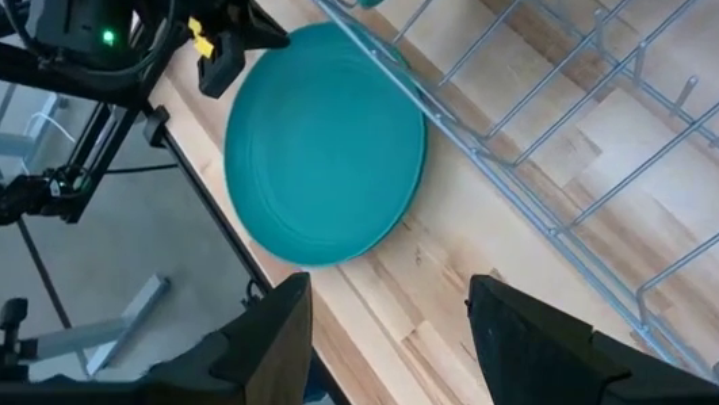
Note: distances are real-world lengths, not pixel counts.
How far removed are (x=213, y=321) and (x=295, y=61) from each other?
1.38 m

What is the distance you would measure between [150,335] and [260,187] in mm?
1595

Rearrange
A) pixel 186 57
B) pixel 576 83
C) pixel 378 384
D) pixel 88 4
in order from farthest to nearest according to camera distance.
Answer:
pixel 186 57
pixel 378 384
pixel 576 83
pixel 88 4

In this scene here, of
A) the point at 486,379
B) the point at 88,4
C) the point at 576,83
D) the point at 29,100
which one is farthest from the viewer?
the point at 29,100

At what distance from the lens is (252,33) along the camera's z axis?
0.42m

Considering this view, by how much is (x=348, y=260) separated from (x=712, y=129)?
0.34m

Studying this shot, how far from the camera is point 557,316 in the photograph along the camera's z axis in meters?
0.08

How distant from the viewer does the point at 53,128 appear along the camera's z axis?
2312 mm

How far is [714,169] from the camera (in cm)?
33.1

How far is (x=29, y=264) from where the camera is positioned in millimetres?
2164

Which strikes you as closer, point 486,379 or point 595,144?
point 486,379

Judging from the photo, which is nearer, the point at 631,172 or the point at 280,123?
the point at 631,172

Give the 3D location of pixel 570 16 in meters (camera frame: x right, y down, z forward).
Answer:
(0.180, -0.158, 0.381)

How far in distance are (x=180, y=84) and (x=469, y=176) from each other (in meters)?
0.44

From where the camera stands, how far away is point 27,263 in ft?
7.13

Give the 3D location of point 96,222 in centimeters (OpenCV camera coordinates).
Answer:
(-121.9, 9.5, 200.0)

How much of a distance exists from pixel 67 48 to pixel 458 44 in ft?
1.07

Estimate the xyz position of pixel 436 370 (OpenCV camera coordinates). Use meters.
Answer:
(0.077, 0.169, 0.435)

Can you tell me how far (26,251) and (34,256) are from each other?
0.08 m

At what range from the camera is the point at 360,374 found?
47.7cm

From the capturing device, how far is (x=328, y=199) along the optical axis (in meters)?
0.48

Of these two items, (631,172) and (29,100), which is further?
(29,100)

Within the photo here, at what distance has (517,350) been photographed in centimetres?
7.9
